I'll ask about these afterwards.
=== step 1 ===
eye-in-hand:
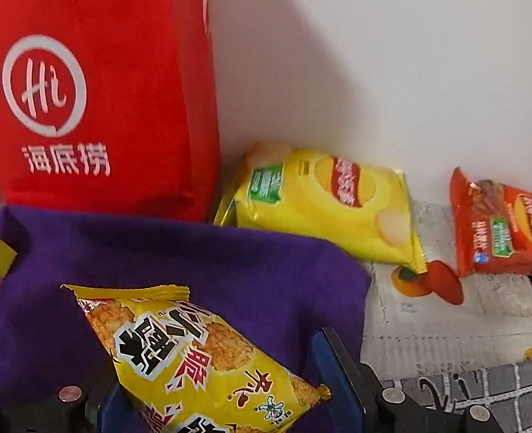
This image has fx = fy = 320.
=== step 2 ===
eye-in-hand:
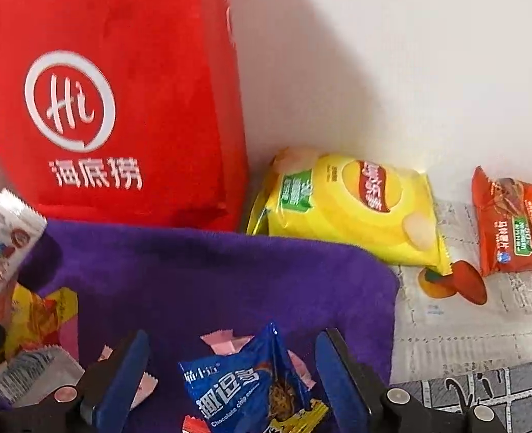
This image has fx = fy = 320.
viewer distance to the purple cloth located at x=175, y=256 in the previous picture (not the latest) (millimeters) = 246
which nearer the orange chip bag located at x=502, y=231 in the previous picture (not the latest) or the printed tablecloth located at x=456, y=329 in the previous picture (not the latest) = printed tablecloth
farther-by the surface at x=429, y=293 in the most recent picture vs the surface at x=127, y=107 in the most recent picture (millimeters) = 67
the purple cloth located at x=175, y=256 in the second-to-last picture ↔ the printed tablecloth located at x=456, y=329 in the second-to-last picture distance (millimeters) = 251
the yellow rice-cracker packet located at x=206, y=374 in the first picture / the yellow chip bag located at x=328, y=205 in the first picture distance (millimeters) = 203
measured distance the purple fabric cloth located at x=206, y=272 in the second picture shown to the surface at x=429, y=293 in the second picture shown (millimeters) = 199
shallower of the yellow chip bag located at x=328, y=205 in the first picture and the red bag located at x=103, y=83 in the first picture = red bag
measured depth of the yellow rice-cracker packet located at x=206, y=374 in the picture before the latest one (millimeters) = 79
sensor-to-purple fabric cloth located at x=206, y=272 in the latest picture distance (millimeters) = 254
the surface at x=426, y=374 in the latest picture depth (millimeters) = 192
